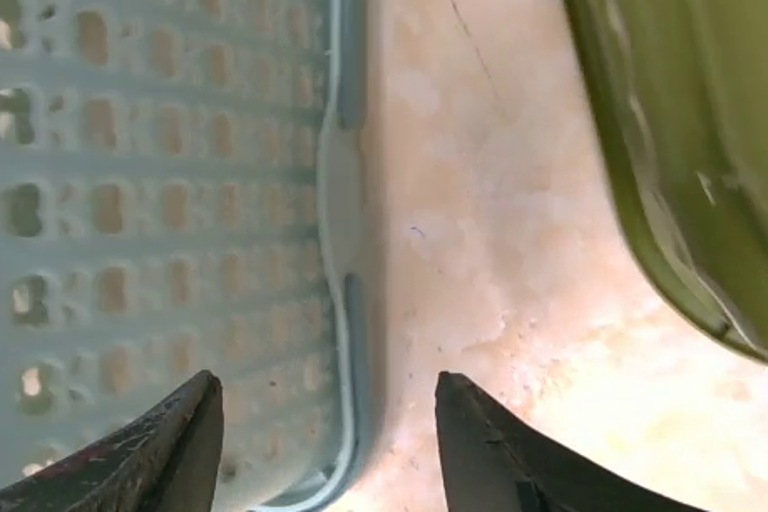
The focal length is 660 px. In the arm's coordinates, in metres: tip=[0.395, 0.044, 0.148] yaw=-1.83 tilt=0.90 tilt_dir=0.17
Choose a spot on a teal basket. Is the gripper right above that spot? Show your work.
Teal basket: at (91, 117)
Spot straight below the gripper: (485, 322)
Offset right in the picture ≈ -0.069 m
Offset up in the picture ≈ 0.064 m
Picture right, in the arm's axes = (cos(yaw), sin(yaw)) = (cos(-1.83), sin(-1.83)) = (-0.256, -0.967)
Picture up, in the arm's axes = (-sin(yaw), cos(yaw)) = (0.967, -0.256)
Move = offset right × picture right + offset up × picture up = -0.069 × (-0.256, -0.967) + 0.064 × (0.967, -0.256) = (0.080, 0.050) m
Target = tip + move = (0.395, 0.044) + (0.080, 0.050) = (0.475, 0.094) m
Distance to move = √(0.080² + 0.050²) = 0.094 m
Lined up (within 0.02 m)? 0.094 ≥ 0.02, so no
